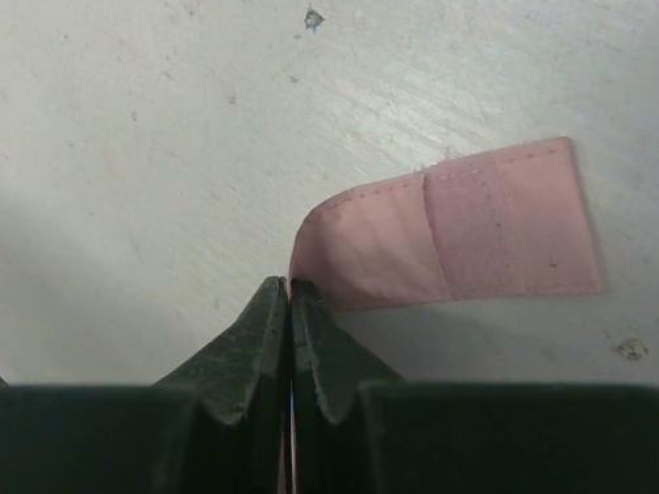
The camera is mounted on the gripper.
The point at 578,139 sits one hundred six millimetres from the camera.
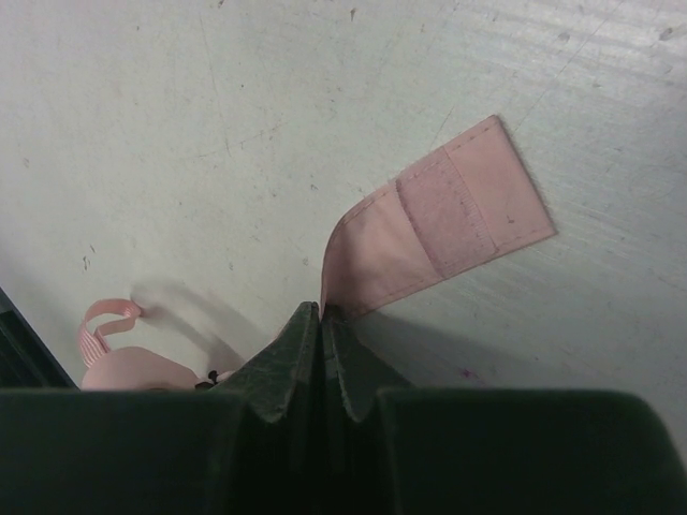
The point at 14,74 sits two hundred sixty-six millimetres from the camera.
